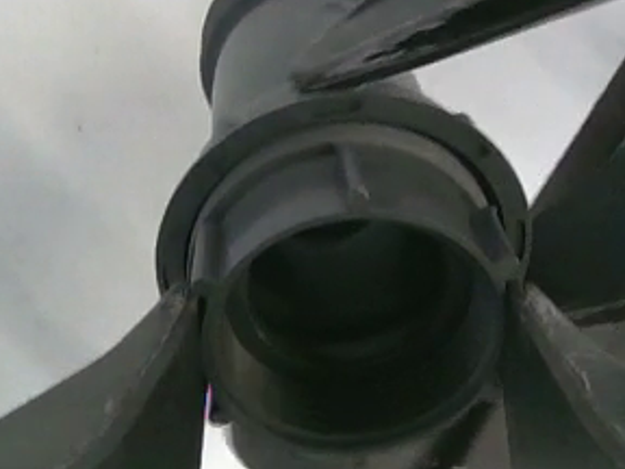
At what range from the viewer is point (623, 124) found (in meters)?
0.498

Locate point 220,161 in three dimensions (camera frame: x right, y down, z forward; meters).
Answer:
(-0.016, -0.012, 0.145)

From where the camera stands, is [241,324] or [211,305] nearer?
[211,305]

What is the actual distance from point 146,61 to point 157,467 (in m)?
0.282

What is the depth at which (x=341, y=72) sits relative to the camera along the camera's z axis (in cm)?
14.1

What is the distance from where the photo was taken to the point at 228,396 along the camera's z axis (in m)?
0.139

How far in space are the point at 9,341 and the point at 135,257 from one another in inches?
2.17

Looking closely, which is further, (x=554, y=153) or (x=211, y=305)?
(x=554, y=153)

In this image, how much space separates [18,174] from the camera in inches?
12.62

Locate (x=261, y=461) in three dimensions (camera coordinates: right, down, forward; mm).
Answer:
(-9, 39, 151)

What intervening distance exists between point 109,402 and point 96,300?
0.239 meters

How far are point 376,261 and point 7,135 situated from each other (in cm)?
20.7

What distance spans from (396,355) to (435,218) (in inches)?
1.40

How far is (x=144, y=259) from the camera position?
0.337 meters

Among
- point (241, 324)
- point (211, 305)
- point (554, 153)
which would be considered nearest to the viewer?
point (211, 305)

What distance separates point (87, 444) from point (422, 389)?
0.263 ft

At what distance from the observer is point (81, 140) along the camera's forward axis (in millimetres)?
335

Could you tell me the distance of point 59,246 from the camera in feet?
1.057

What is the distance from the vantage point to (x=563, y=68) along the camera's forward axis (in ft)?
1.575

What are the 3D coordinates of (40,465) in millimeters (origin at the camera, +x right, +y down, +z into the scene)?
(-23, 19, 74)

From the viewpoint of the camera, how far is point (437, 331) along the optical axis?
0.155 m

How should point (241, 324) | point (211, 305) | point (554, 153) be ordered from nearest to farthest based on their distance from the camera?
1. point (211, 305)
2. point (241, 324)
3. point (554, 153)
